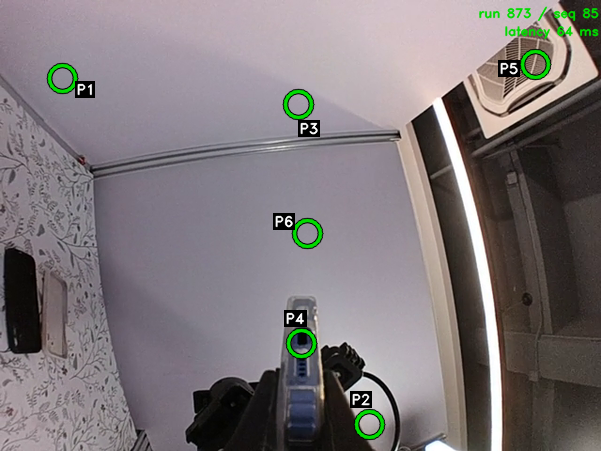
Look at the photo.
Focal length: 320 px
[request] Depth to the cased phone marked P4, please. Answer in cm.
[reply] Somewhere near 9 centimeters.
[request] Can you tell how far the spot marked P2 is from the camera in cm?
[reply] The depth is 82 centimeters.
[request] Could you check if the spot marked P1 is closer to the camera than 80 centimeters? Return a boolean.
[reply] True
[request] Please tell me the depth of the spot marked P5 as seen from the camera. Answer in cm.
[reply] 132 centimeters from the camera.
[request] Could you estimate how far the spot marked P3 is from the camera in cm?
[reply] Looks like 71 centimeters.
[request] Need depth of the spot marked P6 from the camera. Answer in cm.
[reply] About 89 centimeters from the camera.
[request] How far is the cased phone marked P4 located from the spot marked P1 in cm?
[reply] About 57 centimeters, straight-line.
